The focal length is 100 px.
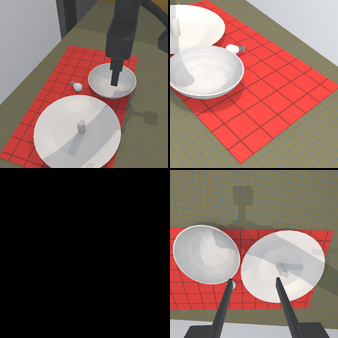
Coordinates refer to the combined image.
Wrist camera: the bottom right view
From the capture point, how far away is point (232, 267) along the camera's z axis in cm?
26.2

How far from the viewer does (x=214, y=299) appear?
1.099 feet

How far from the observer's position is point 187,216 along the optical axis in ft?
0.767

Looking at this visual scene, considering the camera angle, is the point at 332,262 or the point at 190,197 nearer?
the point at 190,197

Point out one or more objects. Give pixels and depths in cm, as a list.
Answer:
- cylinder (282, 271): 24.6 cm
- bowl (206, 254): 26.6 cm
- plate (293, 258): 27.9 cm

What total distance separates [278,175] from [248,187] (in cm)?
6.5

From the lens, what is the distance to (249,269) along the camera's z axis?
27.7cm

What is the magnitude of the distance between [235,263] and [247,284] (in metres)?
0.077

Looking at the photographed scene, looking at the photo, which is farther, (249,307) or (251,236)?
(249,307)

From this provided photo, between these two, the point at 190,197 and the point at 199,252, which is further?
the point at 199,252

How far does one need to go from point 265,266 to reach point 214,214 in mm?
187

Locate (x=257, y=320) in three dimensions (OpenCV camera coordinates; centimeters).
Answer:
(1.2, 25.8, 38.8)

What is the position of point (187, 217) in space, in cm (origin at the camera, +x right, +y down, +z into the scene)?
(-15.7, -8.6, 23.4)

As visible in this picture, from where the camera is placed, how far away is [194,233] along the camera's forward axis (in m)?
0.228

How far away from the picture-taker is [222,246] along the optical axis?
0.258m

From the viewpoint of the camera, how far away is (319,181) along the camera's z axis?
21.5 centimetres

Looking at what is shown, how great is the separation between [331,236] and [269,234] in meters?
0.170

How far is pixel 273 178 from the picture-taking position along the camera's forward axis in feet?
0.688
